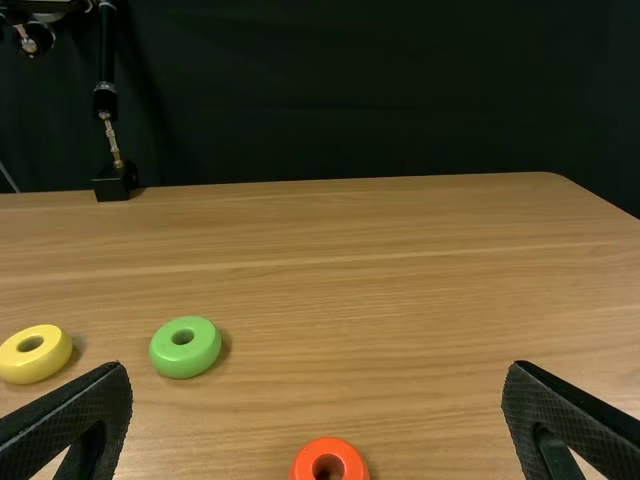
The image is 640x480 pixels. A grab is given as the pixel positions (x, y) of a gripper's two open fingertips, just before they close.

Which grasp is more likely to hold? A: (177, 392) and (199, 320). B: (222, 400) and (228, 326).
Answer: A

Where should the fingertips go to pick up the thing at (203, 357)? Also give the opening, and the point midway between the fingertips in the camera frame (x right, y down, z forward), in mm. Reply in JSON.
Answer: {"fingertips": [[138, 368], [233, 338]], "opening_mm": 73, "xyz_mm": [-98, 87, 302]}

